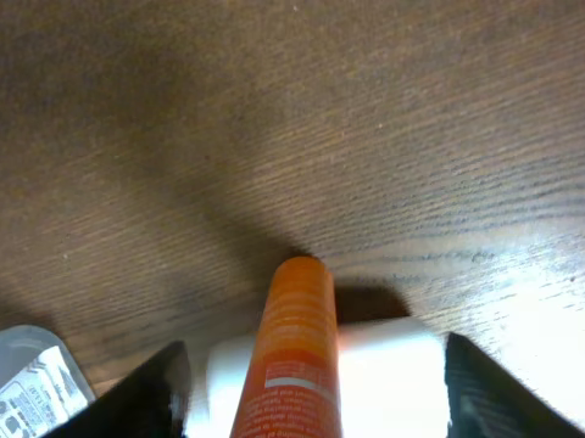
Prompt: Range to the spot at x=38, y=275? Round it. Say it as you would aloud.
Response: nineteen centimetres

Prompt: Range to the orange tube at x=299, y=341? Round it. Say it as you would aloud.
Response: eleven centimetres

Prompt: Range to the spot at x=128, y=77? Round it. Say it as you would aloud.
Response: sixteen centimetres

Prompt: Range to the spot at x=566, y=207? Round it. Say it as you would aloud.
Response: seventeen centimetres

Prompt: Range to the spot at x=334, y=71? Round it. Say it as you would aloud.
Response: sixteen centimetres

Prompt: Range to the spot at x=172, y=209? Round it. Say it as you would aloud.
Response: eighteen centimetres

